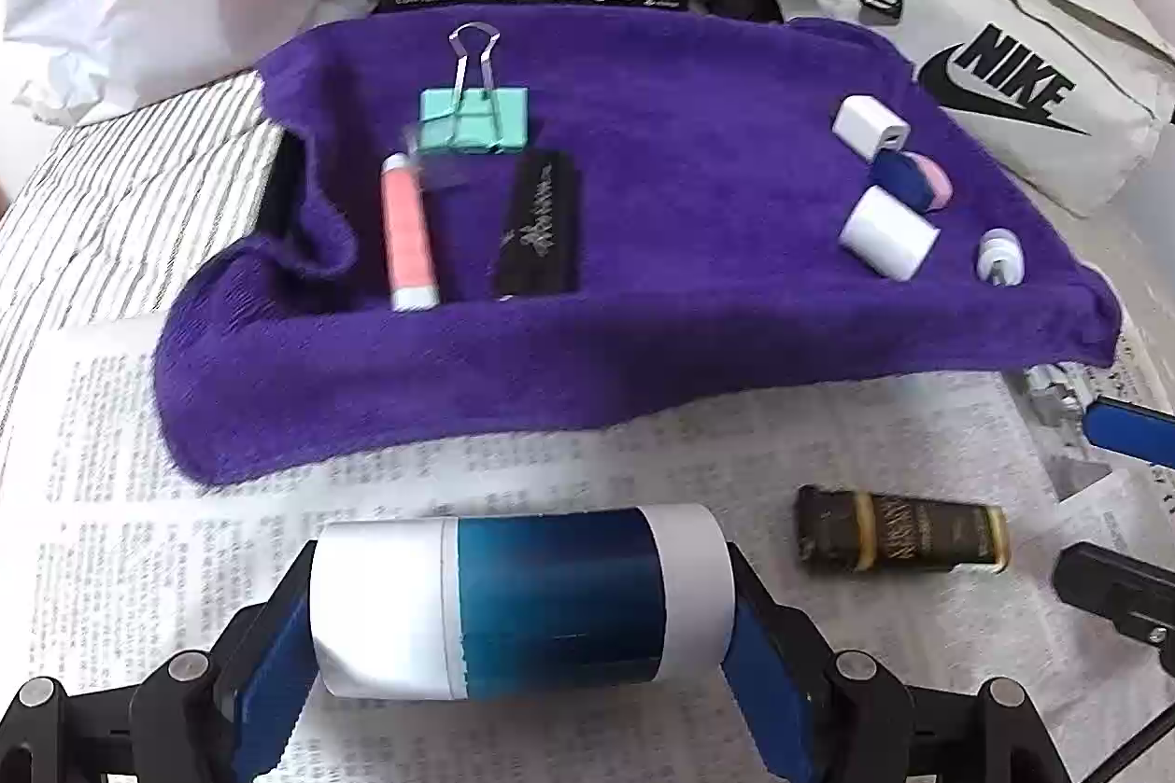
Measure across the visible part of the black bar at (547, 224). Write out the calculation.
Actual span ≈ 2.4 cm
Edge pixels: (505, 222), (579, 226)
Span in the image = √((579 − 505)² + (226 − 222)²) = 74 px
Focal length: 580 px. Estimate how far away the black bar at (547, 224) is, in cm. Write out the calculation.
Distance = focal length × actual span ÷ span in the image = 580 × 2.4 ÷ 74 = 18.8 cm
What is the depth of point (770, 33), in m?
0.253
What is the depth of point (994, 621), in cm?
12.2
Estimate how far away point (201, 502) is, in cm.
13.8
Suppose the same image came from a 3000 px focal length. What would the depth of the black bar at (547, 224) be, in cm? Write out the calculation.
Distance = focal length × actual span ÷ span in the image = 3000 × 2.4 ÷ 74 = 97.3 cm
